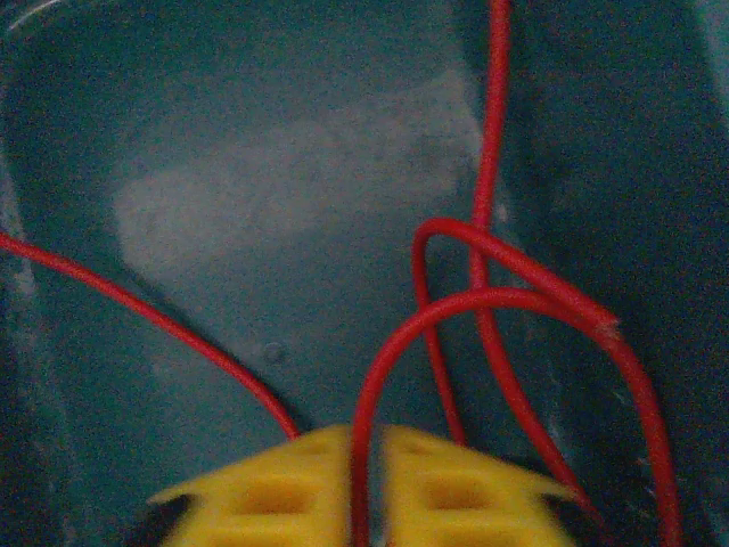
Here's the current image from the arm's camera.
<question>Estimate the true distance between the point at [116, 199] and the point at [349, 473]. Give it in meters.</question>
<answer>Around 0.09m.</answer>
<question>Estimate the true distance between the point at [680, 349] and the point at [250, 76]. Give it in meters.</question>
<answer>Around 0.11m.</answer>
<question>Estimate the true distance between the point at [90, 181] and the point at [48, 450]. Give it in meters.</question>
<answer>Around 0.07m.</answer>
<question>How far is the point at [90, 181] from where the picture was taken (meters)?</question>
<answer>Around 0.12m.</answer>
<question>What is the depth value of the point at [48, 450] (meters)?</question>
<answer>Around 0.12m.</answer>
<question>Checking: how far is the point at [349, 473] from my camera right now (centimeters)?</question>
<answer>Around 8cm.</answer>
